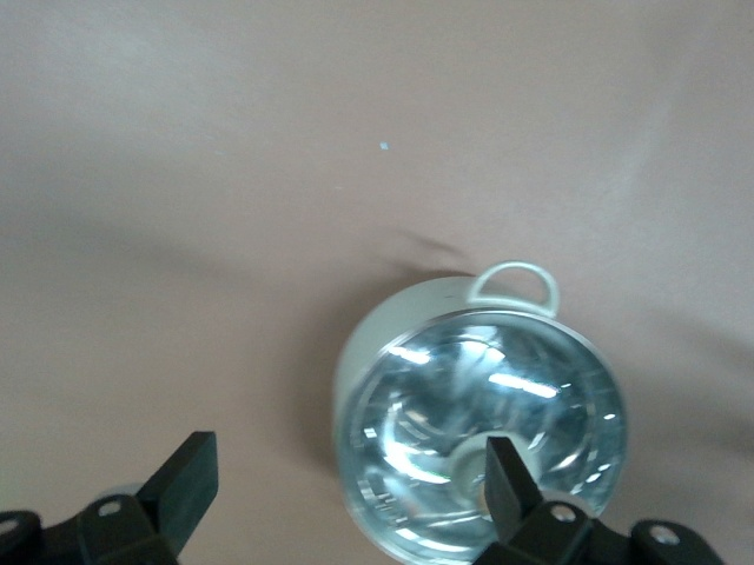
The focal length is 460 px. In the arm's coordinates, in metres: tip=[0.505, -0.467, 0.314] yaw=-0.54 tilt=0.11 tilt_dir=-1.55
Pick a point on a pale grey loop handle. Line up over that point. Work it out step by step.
Pale grey loop handle: pixel (546, 308)
Going straight down, the gripper lands at: (352, 292)
Error right in the image ≈ 0.154 m
Error up in the image ≈ 0.006 m (as if seen from straight overhead; perspective puts the point's pixel below the landing spot)
Image right, in the arm's axes = (cos(yaw), sin(yaw)) = (cos(-0.54), sin(-0.54)) = (0.858, -0.514)
Image up, in the arm's axes = (-sin(yaw), cos(yaw)) = (0.514, 0.858)
Move = error right × image right + error up × image up = 0.154 × (0.858, -0.514) + 0.006 × (0.514, 0.858) = (0.135, -0.074) m
Goal = tip + move = (0.505, -0.467) + (0.135, -0.074) = (0.640, -0.541) m
Length of the move = √(0.135² + (-0.074)²) = 0.154 m
Lined up before moving (within 0.02 m)? 0.154 ≥ 0.02, so no
